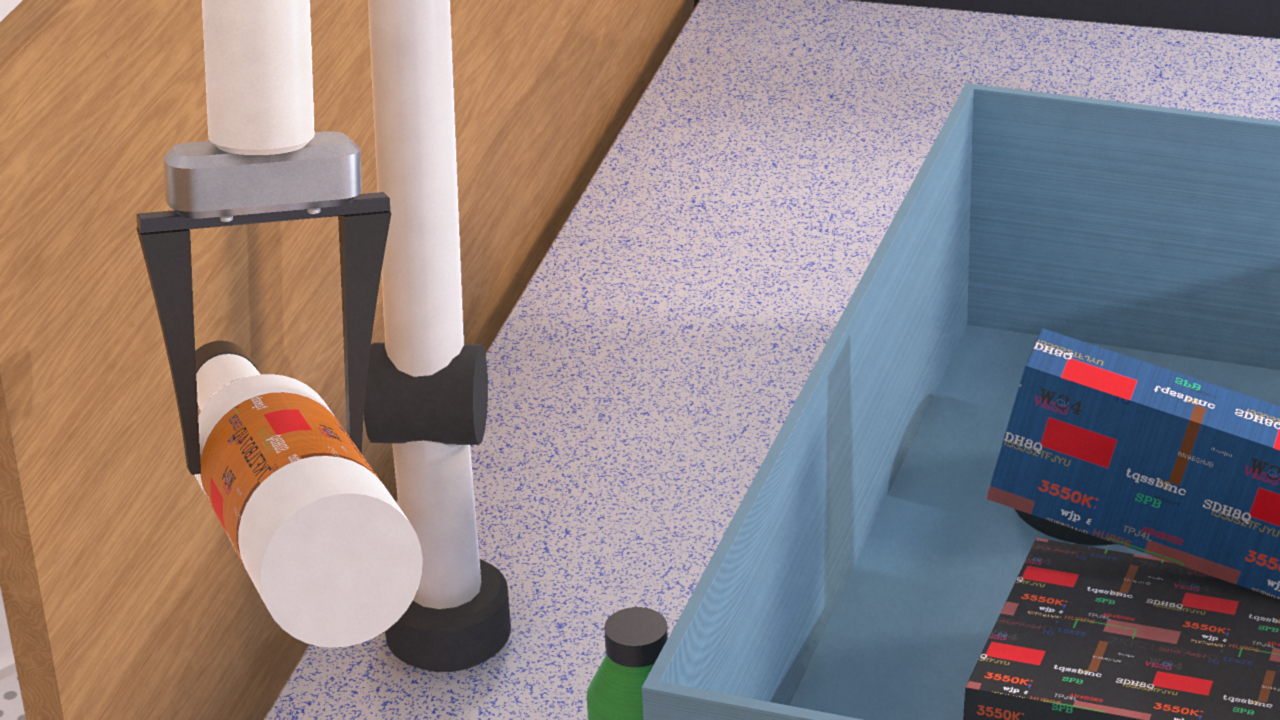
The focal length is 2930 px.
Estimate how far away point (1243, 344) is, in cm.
179.2
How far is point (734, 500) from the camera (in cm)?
170.4
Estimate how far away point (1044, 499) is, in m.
1.514
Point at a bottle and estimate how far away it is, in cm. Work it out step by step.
Location: (301, 504)
Endpoints: (224, 530), (357, 449)
Apparent size = √((357 - 224)² + (530 - 449)²) = 156 px
Real size ≈ 5.8 cm
Depth = focal length · real size / apparent size = 2930 · 5.8 / 156 = 108.9 cm
